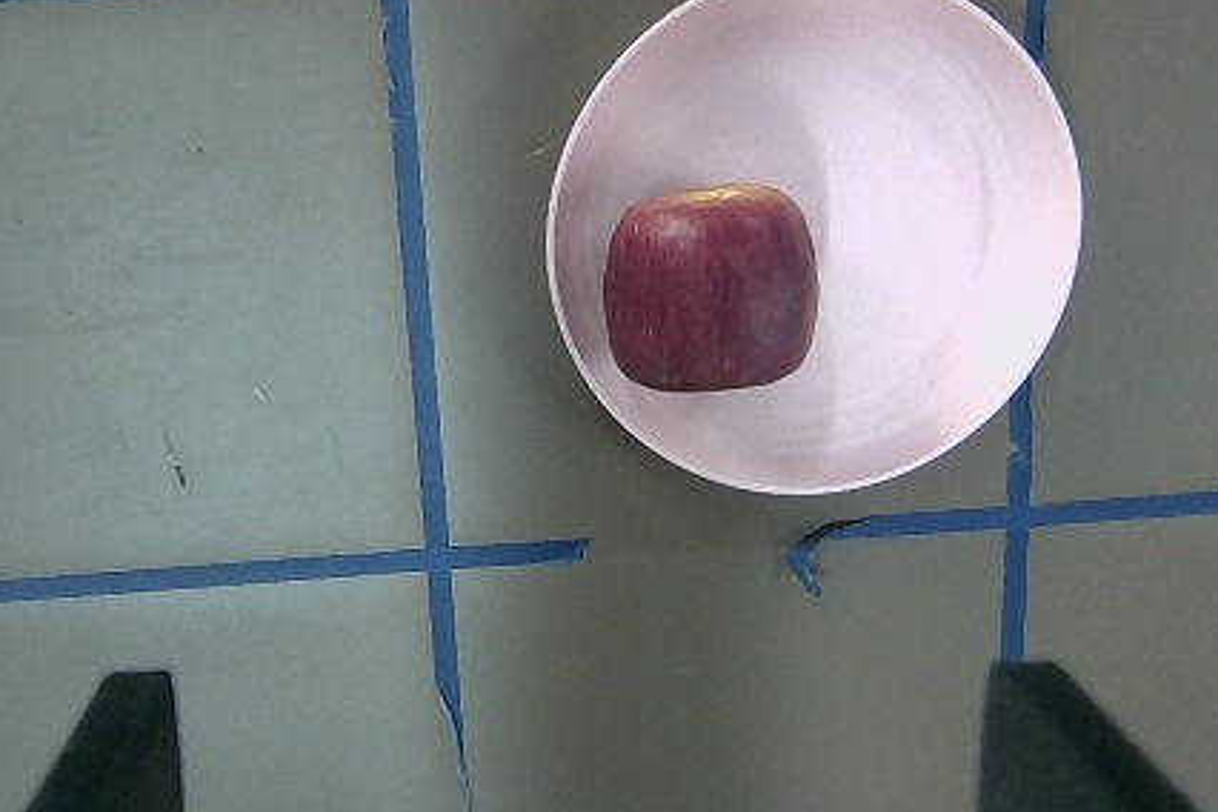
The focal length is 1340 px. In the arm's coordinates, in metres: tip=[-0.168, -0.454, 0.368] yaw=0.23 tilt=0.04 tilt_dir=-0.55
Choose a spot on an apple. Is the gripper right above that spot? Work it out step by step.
Apple: pixel (707, 273)
Where the gripper would land: (505, 255)
Gap right in the picture ≈ 0.066 m
Gap up in the picture ≈ 0.004 m
Picture right, in the arm's axes = (cos(yaw), sin(yaw)) = (cos(0.23), sin(0.23)) = (0.974, 0.228)
Picture up, in the arm's axes = (-sin(yaw), cos(yaw)) = (-0.228, 0.974)
Move = gap right × picture right + gap up × picture up = 0.066 × (0.974, 0.228) + 0.004 × (-0.228, 0.974) = (0.063, 0.019) m
Target = tip + move = (-0.168, -0.454) + (0.063, 0.019) = (-0.105, -0.435) m
Distance to move = √(0.063² + 0.019²) = 0.066 m
Lined up (within 0.02 m)? 0.066 ≥ 0.02, so no
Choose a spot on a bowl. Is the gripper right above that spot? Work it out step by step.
Bowl: pixel (847, 87)
Where the gripper would land: (505, 255)
Gap right in the picture ≈ 0.128 m
Gap up in the picture ≈ 0.063 m
Picture right, in the arm's axes = (cos(yaw), sin(yaw)) = (cos(0.23), sin(0.23)) = (0.974, 0.228)
Picture up, in the arm's axes = (-sin(yaw), cos(yaw)) = (-0.228, 0.974)
Move = gap right × picture right + gap up × picture up = 0.128 × (0.974, 0.228) + 0.063 × (-0.228, 0.974) = (0.110, 0.091) m
Target = tip + move = (-0.168, -0.454) + (0.110, 0.091) = (-0.058, -0.363) m
Distance to move = √(0.110² + 0.091²) = 0.143 m
Lined up (within 0.02 m)? 0.143 ≥ 0.02, so no
